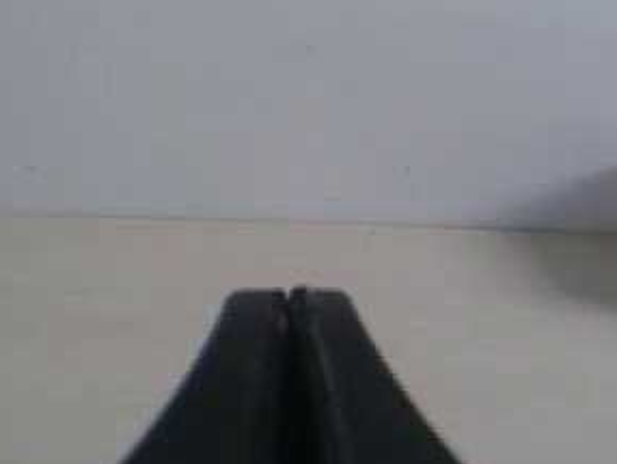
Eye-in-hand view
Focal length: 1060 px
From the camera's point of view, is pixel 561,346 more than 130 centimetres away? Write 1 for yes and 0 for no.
0

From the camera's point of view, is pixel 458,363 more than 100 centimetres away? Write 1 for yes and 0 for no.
0

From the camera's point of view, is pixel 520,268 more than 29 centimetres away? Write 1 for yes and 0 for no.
1

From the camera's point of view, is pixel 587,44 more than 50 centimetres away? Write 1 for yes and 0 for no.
1

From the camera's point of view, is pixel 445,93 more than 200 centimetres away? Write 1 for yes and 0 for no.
0

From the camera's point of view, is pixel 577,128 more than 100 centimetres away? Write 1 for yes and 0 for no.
0

